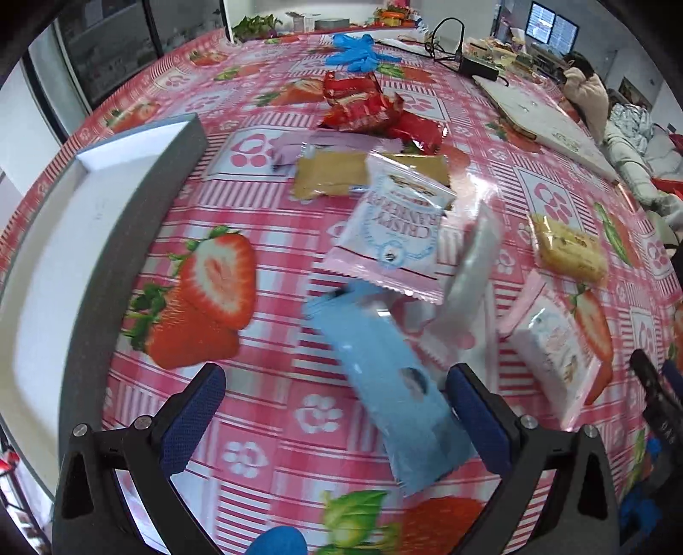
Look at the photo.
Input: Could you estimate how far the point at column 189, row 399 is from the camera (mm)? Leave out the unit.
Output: 76
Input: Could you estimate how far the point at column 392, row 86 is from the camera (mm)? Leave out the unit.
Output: 232
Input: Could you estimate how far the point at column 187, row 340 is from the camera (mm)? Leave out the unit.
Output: 115
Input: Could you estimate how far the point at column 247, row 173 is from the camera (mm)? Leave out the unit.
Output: 162
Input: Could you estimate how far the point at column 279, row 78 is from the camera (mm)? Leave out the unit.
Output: 246
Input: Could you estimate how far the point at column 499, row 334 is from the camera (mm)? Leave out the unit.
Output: 114
